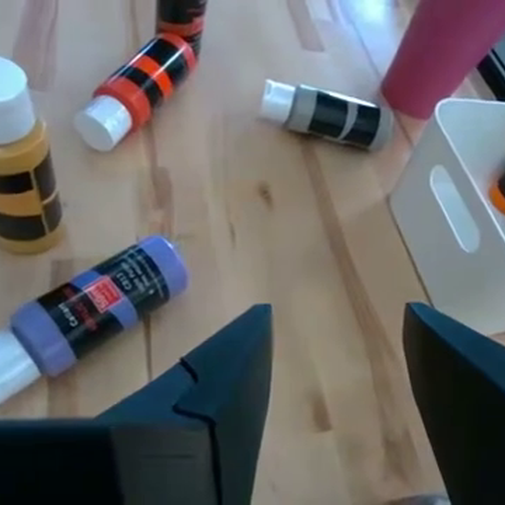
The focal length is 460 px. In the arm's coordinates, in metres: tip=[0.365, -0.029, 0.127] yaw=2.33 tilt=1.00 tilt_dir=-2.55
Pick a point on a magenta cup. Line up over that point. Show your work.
Magenta cup: pixel (455, 54)
Where the gripper would land: (252, 449)
Error right in the image ≈ 0.126 m
Error up in the image ≈ 0.280 m
Image right, in the arm's axes = (cos(yaw), sin(yaw)) = (cos(2.33), sin(2.33)) = (-0.688, 0.725)
Image up, in the arm's axes = (-sin(yaw), cos(yaw)) = (-0.725, -0.688)
Move = error right · image right + error up · image up = 0.126 · (-0.688, 0.725) + 0.280 · (-0.725, -0.688) = (-0.290, -0.101) m
Goal = tip + move = (0.365, -0.029) + (-0.290, -0.101) = (0.075, -0.130) m
Distance to move = √((-0.290)² + (-0.101)²) = 0.307 m
Lined up to begin with (within 0.02 m)? 0.307 ≥ 0.02, so no
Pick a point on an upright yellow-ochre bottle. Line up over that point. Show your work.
Upright yellow-ochre bottle: pixel (0, 150)
Where the gripper would land: (252, 449)
Error right in the image ≈ -0.121 m
Error up in the image ≈ 0.087 m
Image right, in the arm's axes = (cos(yaw), sin(yaw)) = (cos(2.33), sin(2.33)) = (-0.688, 0.725)
Image up, in the arm's axes = (-sin(yaw), cos(yaw)) = (-0.725, -0.688)
Move = error right · image right + error up · image up = -0.121 · (-0.688, 0.725) + 0.087 · (-0.725, -0.688) = (0.020, -0.148) m
Goal = tip + move = (0.365, -0.029) + (0.020, -0.148) = (0.385, -0.177) m
Distance to move = √(0.020² + (-0.148)²) = 0.149 m
Lined up to begin with (within 0.02 m)? 0.149 ≥ 0.02, so no
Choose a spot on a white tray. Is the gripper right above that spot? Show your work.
White tray: pixel (476, 260)
Where the gripper would land: (252, 449)
Error right in the image ≈ 0.109 m
Error up in the image ≈ 0.095 m
Image right, in the arm's axes = (cos(yaw), sin(yaw)) = (cos(2.33), sin(2.33)) = (-0.688, 0.725)
Image up, in the arm's axes = (-sin(yaw), cos(yaw)) = (-0.725, -0.688)
Move = error right · image right + error up · image up = 0.109 · (-0.688, 0.725) + 0.095 · (-0.725, -0.688) = (-0.144, 0.014) m
Goal = tip + move = (0.365, -0.029) + (-0.144, 0.014) = (0.221, -0.015) m
Distance to move = √((-0.144)² + 0.014²) = 0.145 m
Lined up (within 0.02 m)? 0.145 ≥ 0.02, so no
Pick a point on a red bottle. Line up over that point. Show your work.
Red bottle: pixel (143, 90)
Where the gripper would land: (252, 449)
Error right in the image ≈ -0.089 m
Error up in the image ≈ 0.196 m
Image right, in the arm's axes = (cos(yaw), sin(yaw)) = (cos(2.33), sin(2.33)) = (-0.688, 0.725)
Image up, in the arm's axes = (-sin(yaw), cos(yaw)) = (-0.725, -0.688)
Move = error right · image right + error up · image up = -0.089 · (-0.688, 0.725) + 0.196 · (-0.725, -0.688) = (-0.081, -0.199) m
Goal = tip + move = (0.365, -0.029) + (-0.081, -0.199) = (0.284, -0.228) m
Distance to move = √((-0.081)² + (-0.199)²) = 0.215 m
Lined up to begin with (within 0.02 m)? 0.215 ≥ 0.02, so no
